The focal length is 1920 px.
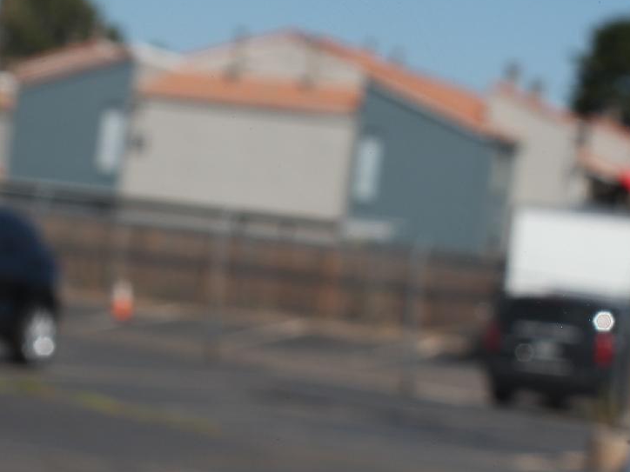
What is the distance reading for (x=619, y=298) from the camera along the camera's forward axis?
5.21 meters

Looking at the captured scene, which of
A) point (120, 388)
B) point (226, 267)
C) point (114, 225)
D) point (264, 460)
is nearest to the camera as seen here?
point (114, 225)

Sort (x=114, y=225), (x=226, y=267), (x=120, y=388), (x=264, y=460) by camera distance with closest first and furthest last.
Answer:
(x=114, y=225) → (x=226, y=267) → (x=120, y=388) → (x=264, y=460)

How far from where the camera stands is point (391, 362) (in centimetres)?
643

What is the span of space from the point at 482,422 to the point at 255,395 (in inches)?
54.8

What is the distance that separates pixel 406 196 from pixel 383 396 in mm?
5291

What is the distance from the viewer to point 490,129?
2.11 meters

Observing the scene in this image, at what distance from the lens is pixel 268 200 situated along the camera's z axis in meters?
3.34

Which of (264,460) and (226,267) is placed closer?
(226,267)

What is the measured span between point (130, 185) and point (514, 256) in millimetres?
1102

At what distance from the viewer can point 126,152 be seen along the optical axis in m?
2.88

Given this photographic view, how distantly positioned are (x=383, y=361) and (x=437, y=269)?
2.60 metres

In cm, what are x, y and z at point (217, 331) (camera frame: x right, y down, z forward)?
(-31, 30, 613)

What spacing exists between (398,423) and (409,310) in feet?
15.1

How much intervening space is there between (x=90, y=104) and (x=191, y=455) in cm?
601

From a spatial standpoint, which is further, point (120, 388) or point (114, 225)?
point (120, 388)

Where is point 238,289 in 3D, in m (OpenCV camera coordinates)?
(-0.19, 0.13, 4.84)

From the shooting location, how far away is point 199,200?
3.32 metres

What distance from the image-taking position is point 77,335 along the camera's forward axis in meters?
4.51

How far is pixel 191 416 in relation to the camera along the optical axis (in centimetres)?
859

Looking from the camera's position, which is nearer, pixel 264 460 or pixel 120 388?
pixel 120 388

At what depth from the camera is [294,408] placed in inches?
320

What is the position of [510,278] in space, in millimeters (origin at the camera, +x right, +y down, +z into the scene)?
(425, 93, 4219)
